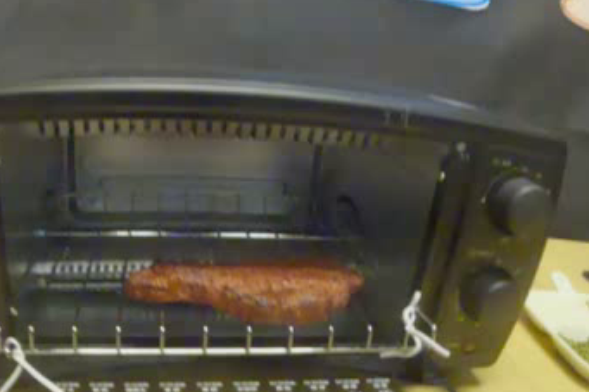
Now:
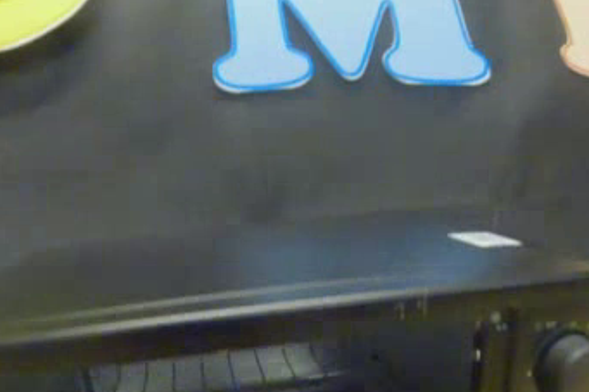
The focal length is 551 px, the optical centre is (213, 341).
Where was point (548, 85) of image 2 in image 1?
[542, 25]
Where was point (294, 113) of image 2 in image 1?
[301, 0]
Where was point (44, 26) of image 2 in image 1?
out of view
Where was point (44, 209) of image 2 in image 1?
[51, 50]
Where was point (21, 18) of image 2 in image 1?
out of view
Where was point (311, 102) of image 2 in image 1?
out of view
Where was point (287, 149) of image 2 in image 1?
[289, 29]
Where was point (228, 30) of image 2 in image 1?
out of view
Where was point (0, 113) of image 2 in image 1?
out of view
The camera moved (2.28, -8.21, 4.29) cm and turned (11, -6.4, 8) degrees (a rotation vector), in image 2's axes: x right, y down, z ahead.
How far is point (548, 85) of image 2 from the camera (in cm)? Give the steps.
Match in image 1: (542, 25)
Lens distortion: too large to triangulate
Estimated depth ≈ 58.7 cm
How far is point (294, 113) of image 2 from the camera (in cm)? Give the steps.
Match in image 1: (301, 0)
Lens distortion: too large to triangulate
Estimated depth ≈ 58.9 cm
